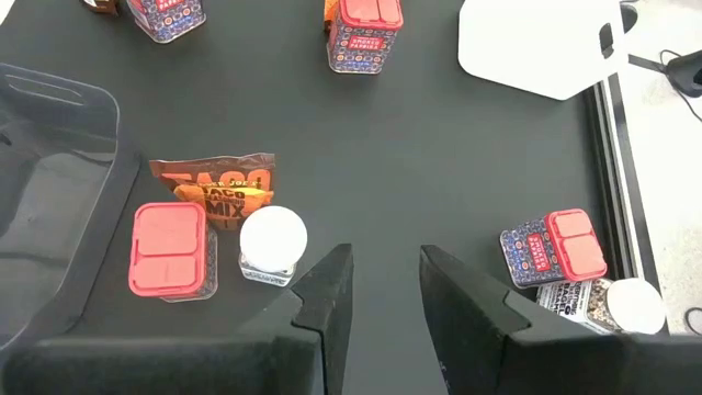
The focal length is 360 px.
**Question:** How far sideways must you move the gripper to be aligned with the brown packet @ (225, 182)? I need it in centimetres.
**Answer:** Left: 10.1 centimetres.

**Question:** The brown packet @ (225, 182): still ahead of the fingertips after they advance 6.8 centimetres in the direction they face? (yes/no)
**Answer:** Yes.

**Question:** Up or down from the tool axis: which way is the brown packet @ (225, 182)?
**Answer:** Down.

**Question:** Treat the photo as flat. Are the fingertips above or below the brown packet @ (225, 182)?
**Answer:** Below.

